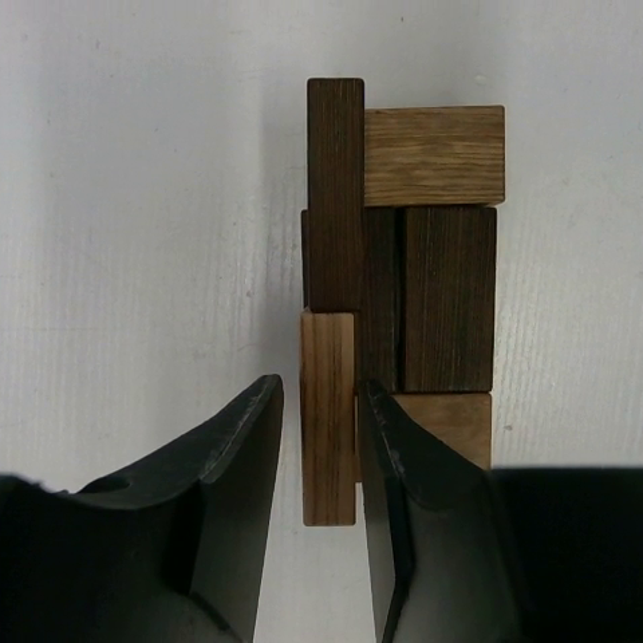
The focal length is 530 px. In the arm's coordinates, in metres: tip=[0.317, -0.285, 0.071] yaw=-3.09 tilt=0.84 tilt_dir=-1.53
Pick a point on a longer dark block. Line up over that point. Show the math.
Longer dark block: at (336, 99)
Where the gripper would land: (319, 389)
Offset right in the image ~ 0.004 m
Offset up in the image ~ 0.075 m
Image right, in the arm's axes = (cos(yaw), sin(yaw)) = (cos(-3.09), sin(-3.09)) = (-0.999, -0.052)
Image up, in the arm's axes = (-sin(yaw), cos(yaw)) = (0.052, -0.999)
Move = offset right * image right + offset up * image up = 0.004 * (-0.999, -0.052) + 0.075 * (0.052, -0.999) = (0.000, -0.075) m
Goal = tip + move = (0.317, -0.285) + (0.000, -0.075) = (0.317, -0.360) m
Length of the move = sqrt(0.000**2 + (-0.075)**2) = 0.075 m
Already lined up (within 0.02 m)? 0.075 >= 0.02, so no
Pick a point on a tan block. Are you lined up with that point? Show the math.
Tan block: at (456, 418)
Where the gripper would land: (319, 389)
Offset right in the image ~ 0.043 m
Offset up in the image ~ -0.013 m
Image right, in the arm's axes = (cos(yaw), sin(yaw)) = (cos(-3.09), sin(-3.09)) = (-0.999, -0.052)
Image up, in the arm's axes = (-sin(yaw), cos(yaw)) = (0.052, -0.999)
Move = offset right * image right + offset up * image up = 0.043 * (-0.999, -0.052) + (-0.013) * (0.052, -0.999) = (-0.044, 0.011) m
Goal = tip + move = (0.317, -0.285) + (-0.044, 0.011) = (0.273, -0.274) m
Length of the move = sqrt((-0.044)**2 + 0.011**2) = 0.045 m
Lined up (within 0.02 m)? 0.045 >= 0.02, so no
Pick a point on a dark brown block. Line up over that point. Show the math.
Dark brown block: at (449, 255)
Where the gripper would land: (319, 389)
Offset right in the image ~ 0.040 m
Offset up in the image ~ 0.040 m
Image right, in the arm's axes = (cos(yaw), sin(yaw)) = (cos(-3.09), sin(-3.09)) = (-0.999, -0.052)
Image up, in the arm's axes = (-sin(yaw), cos(yaw)) = (0.052, -0.999)
Move = offset right * image right + offset up * image up = 0.040 * (-0.999, -0.052) + 0.040 * (0.052, -0.999) = (-0.038, -0.042) m
Goal = tip + move = (0.317, -0.285) + (-0.038, -0.042) = (0.279, -0.327) m
Length of the move = sqrt((-0.038)**2 + (-0.042)**2) = 0.057 m
Already lined up (within 0.02 m)? 0.057 >= 0.02, so no
